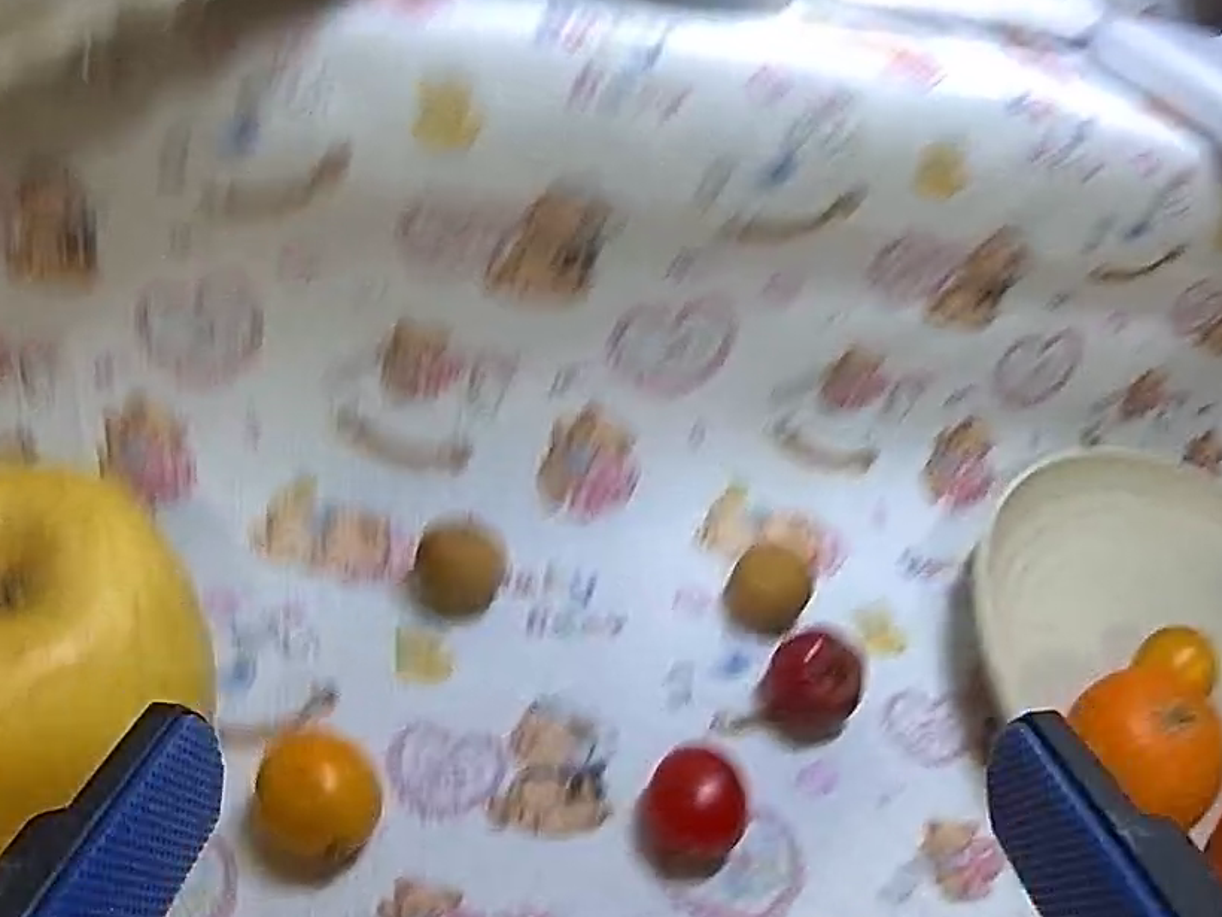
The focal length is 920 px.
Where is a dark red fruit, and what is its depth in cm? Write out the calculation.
Pixel: (812, 688)
Edges: (797, 733), (831, 631)
Size in the image = √((831 − 797)² + (733 − 631)²) = 108 px
Physical size ≈ 2.8 cm
Depth = focal length × physical size / size in the image = 920 × 2.8 / 108 = 23.9 cm
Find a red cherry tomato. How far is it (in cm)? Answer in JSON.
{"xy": [696, 808], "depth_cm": 19.5}
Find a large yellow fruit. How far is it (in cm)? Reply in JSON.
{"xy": [18, 613], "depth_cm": 14.4}
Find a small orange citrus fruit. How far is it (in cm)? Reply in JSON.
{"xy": [1143, 728], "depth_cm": 19.3}
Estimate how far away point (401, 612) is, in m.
0.245
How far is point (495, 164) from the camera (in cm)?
21.4
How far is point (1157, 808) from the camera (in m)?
0.185
